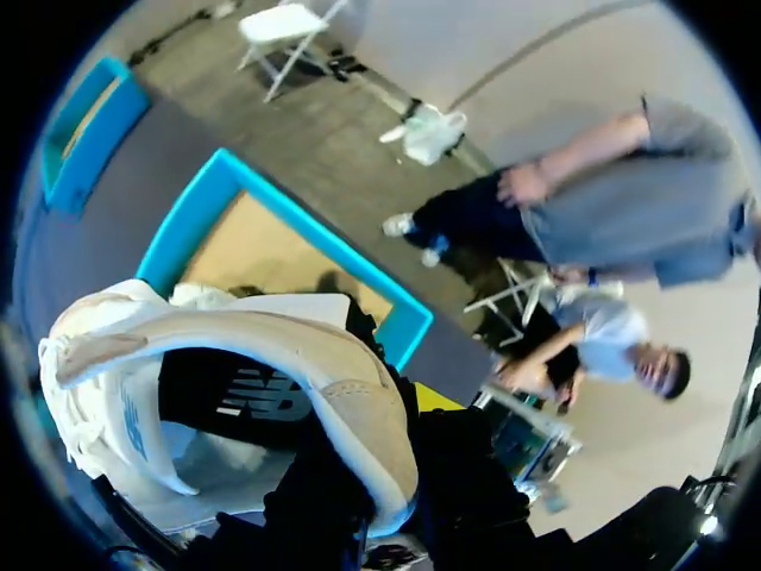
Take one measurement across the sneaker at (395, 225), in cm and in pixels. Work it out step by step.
Actual size ~ 14.8 cm
Opposite edges: (383, 229), (412, 221)
Apparent size = sqrt((412 - 383)**2 + (229 - 221)**2) = 30 px
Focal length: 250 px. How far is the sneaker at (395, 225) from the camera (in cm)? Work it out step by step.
Distance = focal length * actual size / apparent size = 250 * 14.8 / 30 = 123.3 cm
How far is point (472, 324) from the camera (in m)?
1.504
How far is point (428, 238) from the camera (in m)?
1.303
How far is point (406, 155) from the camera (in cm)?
127.7
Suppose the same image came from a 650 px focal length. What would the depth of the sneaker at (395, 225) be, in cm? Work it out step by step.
Distance = focal length * actual size / apparent size = 650 * 14.8 / 30 = 320.7 cm
